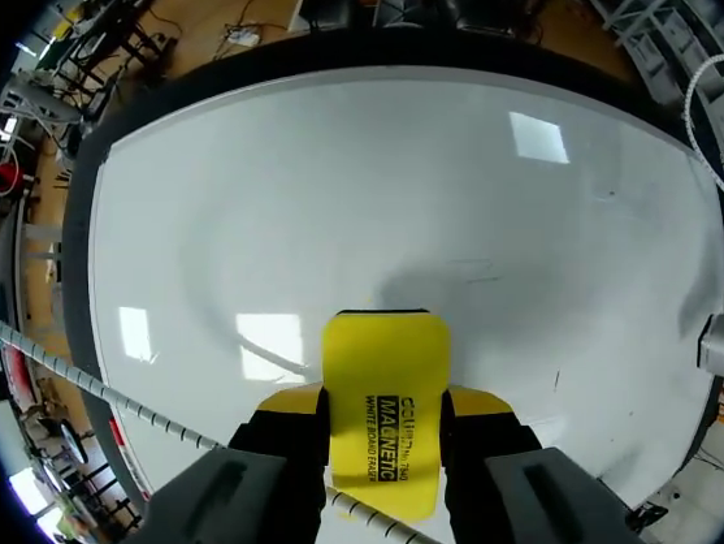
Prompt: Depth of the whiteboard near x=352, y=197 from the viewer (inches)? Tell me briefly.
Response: Looks like 6.6in.

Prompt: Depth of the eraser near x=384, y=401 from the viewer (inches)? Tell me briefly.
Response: Looks like 3.6in.

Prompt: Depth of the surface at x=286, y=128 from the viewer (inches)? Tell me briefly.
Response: Looks like 6.8in.

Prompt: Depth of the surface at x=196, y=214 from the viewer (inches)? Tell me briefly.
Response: Looks like 7.0in.

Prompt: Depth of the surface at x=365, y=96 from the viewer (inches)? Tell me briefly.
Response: Looks like 6.6in.

